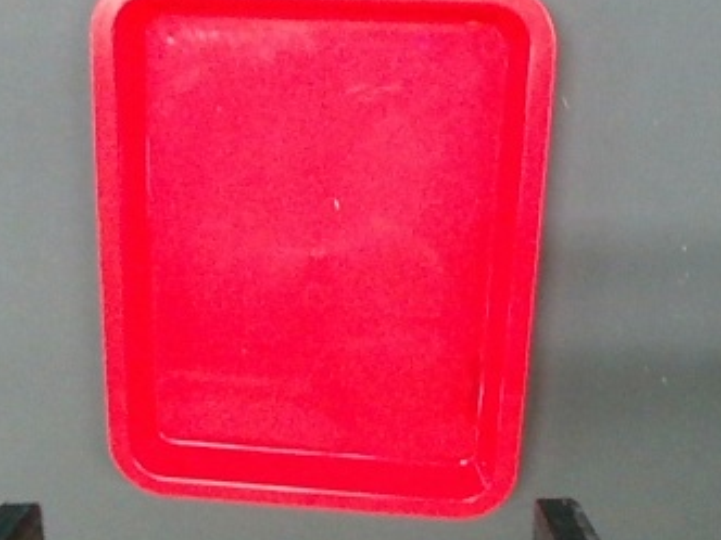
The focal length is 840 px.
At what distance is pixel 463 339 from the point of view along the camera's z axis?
0.543 metres

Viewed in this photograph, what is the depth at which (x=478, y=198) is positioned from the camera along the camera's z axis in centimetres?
51.6

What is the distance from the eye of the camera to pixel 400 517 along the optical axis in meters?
0.587

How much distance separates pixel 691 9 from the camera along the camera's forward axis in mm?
476

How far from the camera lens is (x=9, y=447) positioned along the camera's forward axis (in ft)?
1.957

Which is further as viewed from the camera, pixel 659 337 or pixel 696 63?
pixel 659 337

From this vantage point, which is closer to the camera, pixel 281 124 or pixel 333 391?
pixel 281 124

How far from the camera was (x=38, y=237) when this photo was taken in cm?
54.8

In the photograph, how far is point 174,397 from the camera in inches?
22.48

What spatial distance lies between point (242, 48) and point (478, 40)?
0.462ft

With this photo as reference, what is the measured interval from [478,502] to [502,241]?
0.170 m

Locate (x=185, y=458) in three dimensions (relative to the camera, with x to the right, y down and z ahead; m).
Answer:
(-0.118, 0.127, 0.571)

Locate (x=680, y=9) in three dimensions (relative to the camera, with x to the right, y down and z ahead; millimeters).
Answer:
(183, -149, 477)

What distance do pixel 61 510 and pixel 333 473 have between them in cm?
20.5

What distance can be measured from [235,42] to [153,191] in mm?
108

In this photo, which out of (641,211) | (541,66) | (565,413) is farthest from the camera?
(565,413)

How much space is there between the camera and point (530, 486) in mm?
572

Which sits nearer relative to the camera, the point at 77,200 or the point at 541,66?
the point at 541,66

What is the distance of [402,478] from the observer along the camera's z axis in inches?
22.19

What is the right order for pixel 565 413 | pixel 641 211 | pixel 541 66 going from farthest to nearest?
pixel 565 413 → pixel 641 211 → pixel 541 66

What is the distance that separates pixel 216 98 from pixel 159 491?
261 millimetres

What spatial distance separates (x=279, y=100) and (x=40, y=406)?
0.900 feet

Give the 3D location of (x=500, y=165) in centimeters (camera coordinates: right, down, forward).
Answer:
(8.4, -6.3, 50.6)
